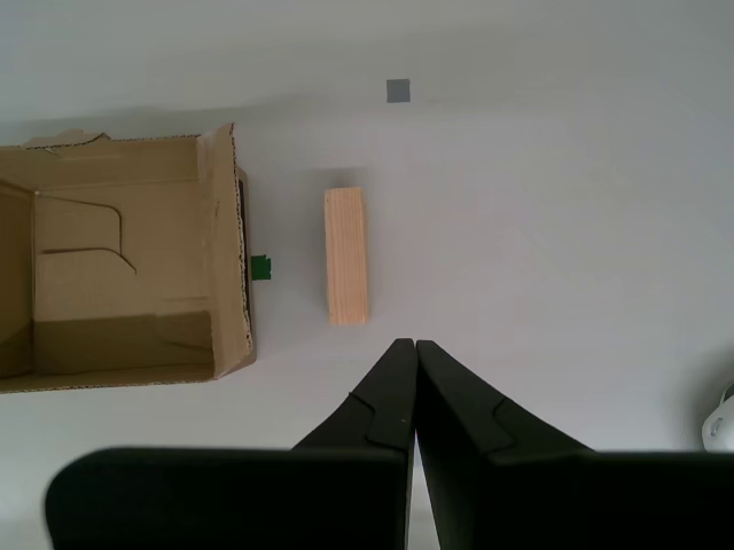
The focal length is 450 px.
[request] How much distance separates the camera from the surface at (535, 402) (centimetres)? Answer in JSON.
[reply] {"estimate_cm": 44.2}
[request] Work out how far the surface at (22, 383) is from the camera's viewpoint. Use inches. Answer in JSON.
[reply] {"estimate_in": 15.5}
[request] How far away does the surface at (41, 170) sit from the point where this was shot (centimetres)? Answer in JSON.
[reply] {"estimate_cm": 41.3}
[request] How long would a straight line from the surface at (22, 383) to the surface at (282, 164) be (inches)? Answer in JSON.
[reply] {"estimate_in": 12.4}
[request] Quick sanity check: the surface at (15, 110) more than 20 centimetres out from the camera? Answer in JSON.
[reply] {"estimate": true}
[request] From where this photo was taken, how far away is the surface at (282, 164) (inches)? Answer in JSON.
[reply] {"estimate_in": 18.4}
